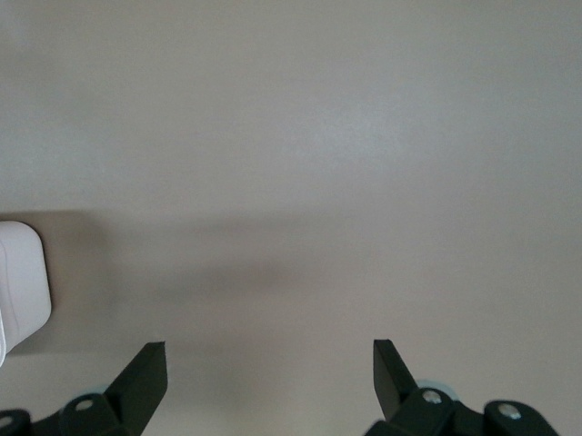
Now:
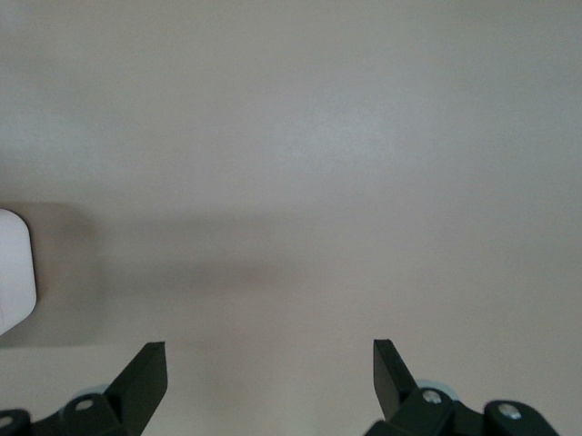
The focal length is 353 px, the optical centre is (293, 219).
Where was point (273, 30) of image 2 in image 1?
[271, 30]
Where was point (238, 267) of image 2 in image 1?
[246, 270]
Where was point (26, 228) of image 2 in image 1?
[39, 238]
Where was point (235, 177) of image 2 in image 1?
[239, 180]
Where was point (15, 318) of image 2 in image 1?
[32, 326]
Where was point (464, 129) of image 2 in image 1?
[472, 120]
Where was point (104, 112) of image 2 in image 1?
[108, 121]
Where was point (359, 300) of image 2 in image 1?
[370, 299]
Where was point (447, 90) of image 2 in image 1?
[453, 80]
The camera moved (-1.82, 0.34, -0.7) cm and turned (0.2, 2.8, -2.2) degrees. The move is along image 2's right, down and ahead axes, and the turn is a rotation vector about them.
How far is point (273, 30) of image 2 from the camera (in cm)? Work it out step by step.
In image 1: (271, 30)
Lens distortion: small
Without the rotation = (271, 30) rotated by (-0.2, -2.8, 2.2) degrees = (261, 30)
Shift in x = 261 - 273 = -12 px
Pixels from centre = 261 - 293 = -32 px
Depth = (focal length × move right - pixels from centre × move ahead) / shift = (353 × (-1.82) - (-32) × (-0.7)) / (-12) = (-642.46 - 22.4) / (-12) = -664.86 / (-12) = 55.4 cm
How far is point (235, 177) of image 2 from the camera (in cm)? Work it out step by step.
In image 1: (239, 180)
Lens distortion: small
Without the rotation = (239, 180) rotated by (-0.2, -2.8, 2.2) degrees = (223, 179)
Shift in x = 223 - 235 = -12 px
Pixels from centre = 223 - 293 = -70 px
Depth = (focal length × move right - pixels from centre × move ahead) / shift = (353 × (-1.82) - (-70) × (-0.7)) / (-12) = (-642.46 - 49) / (-12) = -691.46 / (-12) = 57.6 cm
